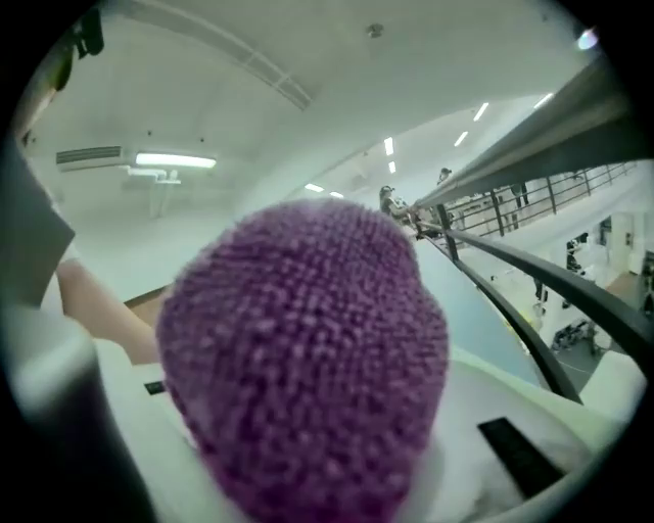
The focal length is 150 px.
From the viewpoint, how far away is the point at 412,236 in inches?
51.88

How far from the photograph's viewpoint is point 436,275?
43.0cm

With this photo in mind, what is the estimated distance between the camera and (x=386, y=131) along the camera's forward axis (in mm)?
2047

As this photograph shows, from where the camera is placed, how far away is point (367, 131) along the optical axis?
2152 millimetres

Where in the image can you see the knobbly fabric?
[307, 358]

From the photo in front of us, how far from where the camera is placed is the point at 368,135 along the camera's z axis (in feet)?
7.165

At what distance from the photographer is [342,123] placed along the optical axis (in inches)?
86.56
